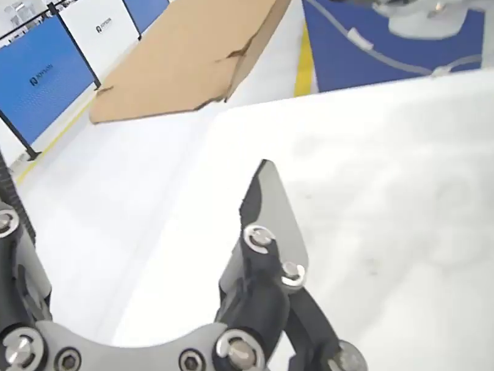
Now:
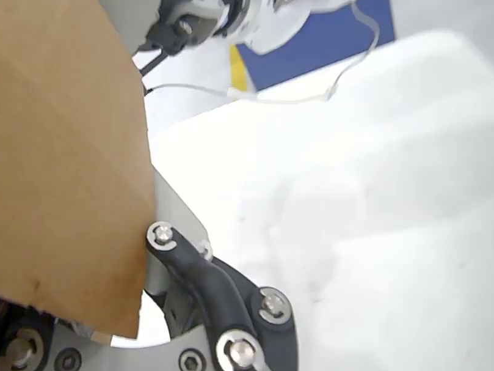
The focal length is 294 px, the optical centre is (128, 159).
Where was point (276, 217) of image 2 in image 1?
[343, 200]
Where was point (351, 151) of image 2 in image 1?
[429, 155]
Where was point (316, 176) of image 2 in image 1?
[389, 171]
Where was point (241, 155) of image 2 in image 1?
[314, 142]
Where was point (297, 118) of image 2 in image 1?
[378, 119]
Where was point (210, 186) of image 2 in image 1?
[277, 164]
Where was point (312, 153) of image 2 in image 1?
[389, 151]
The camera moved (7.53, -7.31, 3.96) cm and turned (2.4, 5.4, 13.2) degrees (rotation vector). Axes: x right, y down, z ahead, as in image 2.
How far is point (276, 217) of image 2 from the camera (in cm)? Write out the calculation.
Same point in image 1: (343, 200)
Lens distortion: too large to triangulate
Depth by eye ≈ 40.9 cm
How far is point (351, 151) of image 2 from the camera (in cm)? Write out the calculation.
Same point in image 1: (429, 155)
Lens distortion: too large to triangulate
Depth by eye ≈ 40.5 cm
